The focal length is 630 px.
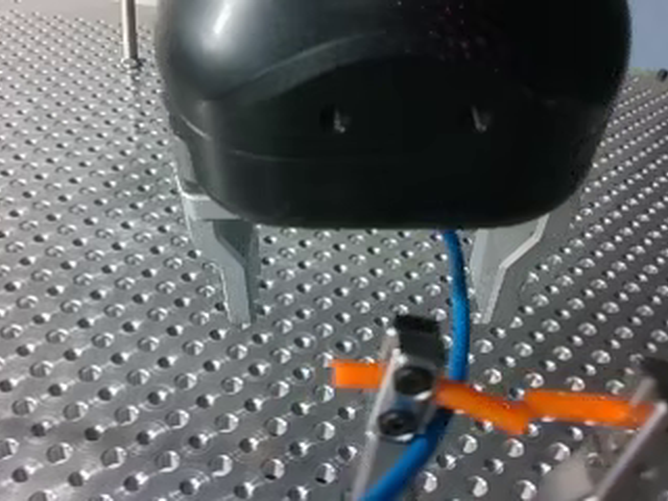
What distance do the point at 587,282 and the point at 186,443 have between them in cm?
24.8

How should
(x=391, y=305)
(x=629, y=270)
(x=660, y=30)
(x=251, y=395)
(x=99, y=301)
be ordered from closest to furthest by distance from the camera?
(x=251, y=395) < (x=99, y=301) < (x=391, y=305) < (x=629, y=270) < (x=660, y=30)

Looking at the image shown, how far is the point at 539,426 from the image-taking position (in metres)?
0.28

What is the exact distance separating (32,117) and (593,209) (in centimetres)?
39.4

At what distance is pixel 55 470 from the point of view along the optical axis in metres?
0.23

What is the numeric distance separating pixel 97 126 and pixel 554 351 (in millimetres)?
331

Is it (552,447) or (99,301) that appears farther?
(99,301)

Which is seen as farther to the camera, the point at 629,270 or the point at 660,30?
the point at 660,30

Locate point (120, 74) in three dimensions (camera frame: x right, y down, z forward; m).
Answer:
(-0.174, -0.144, 0.517)

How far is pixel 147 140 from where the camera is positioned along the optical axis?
0.44 meters

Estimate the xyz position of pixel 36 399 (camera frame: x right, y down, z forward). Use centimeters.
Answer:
(-12.1, 6.1, 25.4)

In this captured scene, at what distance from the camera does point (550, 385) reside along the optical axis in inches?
11.86

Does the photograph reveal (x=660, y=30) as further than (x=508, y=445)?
Yes

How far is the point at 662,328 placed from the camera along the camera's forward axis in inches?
13.73

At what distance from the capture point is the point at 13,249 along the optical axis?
32.9 cm

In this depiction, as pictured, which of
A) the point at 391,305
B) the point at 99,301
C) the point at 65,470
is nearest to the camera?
the point at 65,470

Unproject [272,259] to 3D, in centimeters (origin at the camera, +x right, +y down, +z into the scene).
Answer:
(-3.4, 0.5, 35.1)

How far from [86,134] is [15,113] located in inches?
2.25

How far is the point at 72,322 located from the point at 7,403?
5.0 cm

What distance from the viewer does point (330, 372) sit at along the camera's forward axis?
28.7 cm

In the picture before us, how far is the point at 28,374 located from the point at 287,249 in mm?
150

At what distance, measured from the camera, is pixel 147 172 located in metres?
0.41

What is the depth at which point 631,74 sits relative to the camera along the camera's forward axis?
69.9 centimetres
